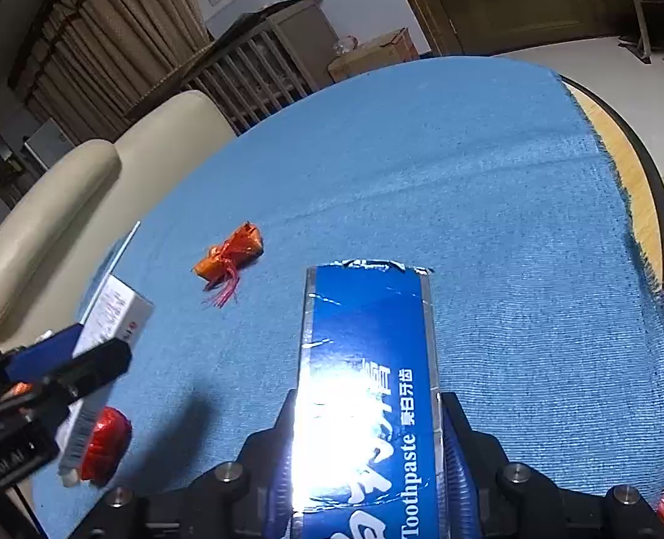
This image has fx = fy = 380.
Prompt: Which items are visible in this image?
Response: Toothpaste box, white box, orange tasselled item, red object, blue cloth, table, cream seat, curtain, cardboard box, grippers

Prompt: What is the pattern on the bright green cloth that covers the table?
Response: The cloth covering the table is blue rather than green, and it appears plain.

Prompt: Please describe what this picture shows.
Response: A black gripper holds a blue toothpaste box over a table covered with a blue cloth, with a small orange item with a red tassel lying on the cloth and a cream-coloured seat beside the table.

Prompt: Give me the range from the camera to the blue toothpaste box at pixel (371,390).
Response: around 9.7 centimetres

